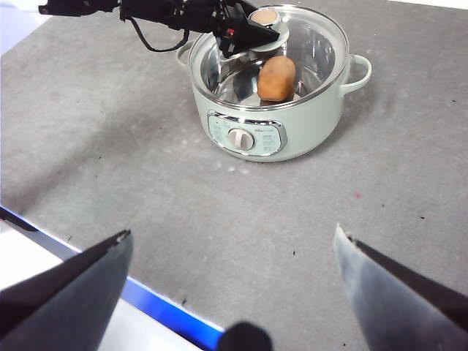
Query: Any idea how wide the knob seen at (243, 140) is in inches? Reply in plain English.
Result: I'd estimate 1.5in.
